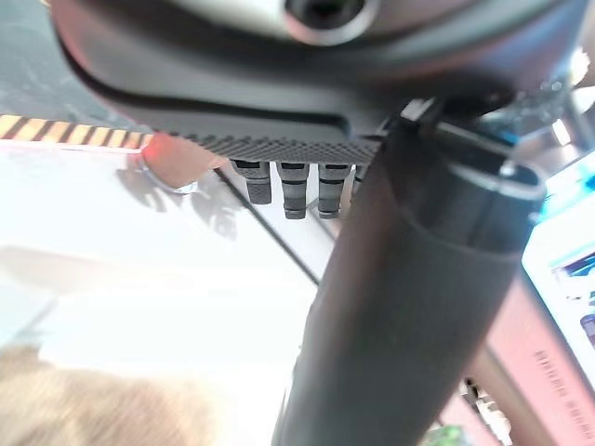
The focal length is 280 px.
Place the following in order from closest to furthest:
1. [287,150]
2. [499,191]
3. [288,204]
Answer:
[499,191] → [287,150] → [288,204]

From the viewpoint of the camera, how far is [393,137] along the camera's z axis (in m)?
0.062

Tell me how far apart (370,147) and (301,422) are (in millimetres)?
78

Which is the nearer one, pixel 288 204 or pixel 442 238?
pixel 442 238

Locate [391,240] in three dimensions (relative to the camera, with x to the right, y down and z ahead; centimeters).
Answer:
(1.8, 0.1, 6.3)

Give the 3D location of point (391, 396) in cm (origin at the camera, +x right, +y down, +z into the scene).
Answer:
(2.0, 4.0, 7.0)

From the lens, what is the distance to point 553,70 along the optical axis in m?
0.051

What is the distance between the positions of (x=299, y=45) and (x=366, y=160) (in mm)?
36

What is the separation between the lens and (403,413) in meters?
0.071

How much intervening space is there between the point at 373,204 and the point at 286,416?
0.070 meters

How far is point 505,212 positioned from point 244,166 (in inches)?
4.08

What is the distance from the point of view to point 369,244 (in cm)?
6.7

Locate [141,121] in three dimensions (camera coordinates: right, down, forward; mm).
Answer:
(-37, -25, 62)

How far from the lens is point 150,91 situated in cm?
5.6

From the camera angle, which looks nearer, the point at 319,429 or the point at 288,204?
the point at 319,429

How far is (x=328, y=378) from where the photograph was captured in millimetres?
75

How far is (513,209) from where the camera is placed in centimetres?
5.2

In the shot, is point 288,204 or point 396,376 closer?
point 396,376

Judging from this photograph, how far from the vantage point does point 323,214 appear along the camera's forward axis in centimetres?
18.7

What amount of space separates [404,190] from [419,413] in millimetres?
55

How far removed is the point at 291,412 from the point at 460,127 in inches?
3.44

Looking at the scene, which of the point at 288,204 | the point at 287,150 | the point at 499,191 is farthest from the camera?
the point at 288,204

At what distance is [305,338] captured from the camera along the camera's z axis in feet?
0.286
